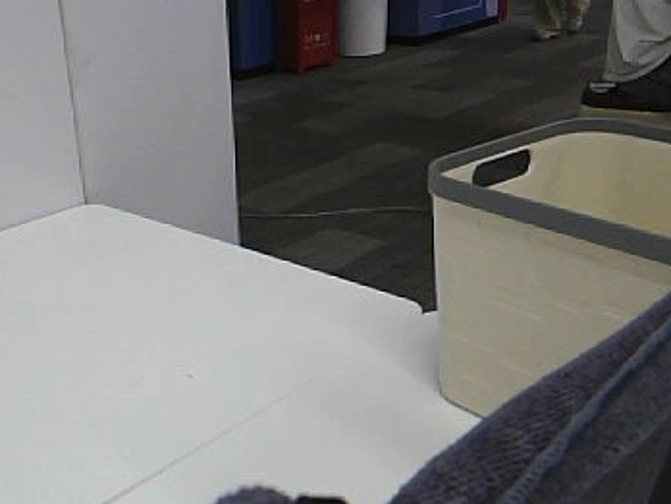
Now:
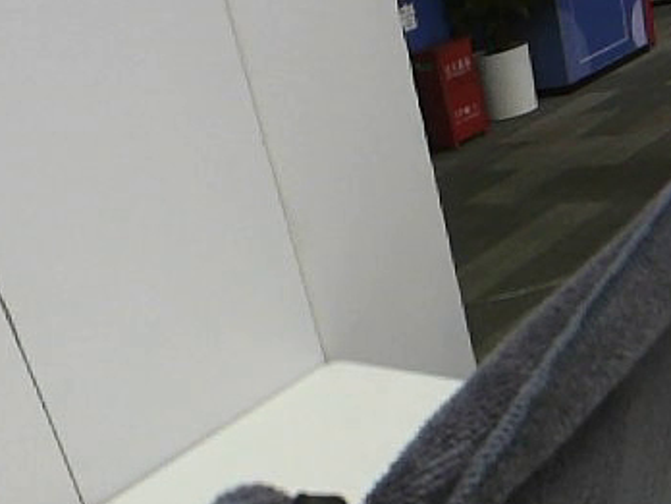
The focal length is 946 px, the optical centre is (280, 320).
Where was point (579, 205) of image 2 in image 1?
[396, 148]
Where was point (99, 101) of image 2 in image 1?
out of view
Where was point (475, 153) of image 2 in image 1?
[315, 81]
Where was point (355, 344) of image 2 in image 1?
[121, 195]
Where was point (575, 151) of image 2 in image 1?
[406, 99]
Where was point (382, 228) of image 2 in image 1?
[167, 92]
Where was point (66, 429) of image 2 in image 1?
out of view
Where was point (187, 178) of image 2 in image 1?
out of view
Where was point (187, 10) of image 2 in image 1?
out of view
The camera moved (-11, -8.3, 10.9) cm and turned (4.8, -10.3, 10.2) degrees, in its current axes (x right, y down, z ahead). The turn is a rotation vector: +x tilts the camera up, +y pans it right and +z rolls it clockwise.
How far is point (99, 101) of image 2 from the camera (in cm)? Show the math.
Same point in image 1: out of view, so can't triangulate
Depth ≈ 107.9 cm
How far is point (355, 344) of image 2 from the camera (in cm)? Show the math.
Same point in image 1: (121, 195)
Lens distortion: small
With the camera's turn undone = (121, 195) rotated by (-4.8, 10.3, -10.2) degrees = (280, 290)
Parallax in x = 280 - 355 = -75 px
Pixels from centre = 280 - 280 = 0 px
Depth = (focal length * move right - pixels from centre * move ahead) / parallax = (946 * (-11) - 0 * 10.9) / (-75) = (-10406 - 0) / (-75) = -10406 / (-75) = 138.7 cm
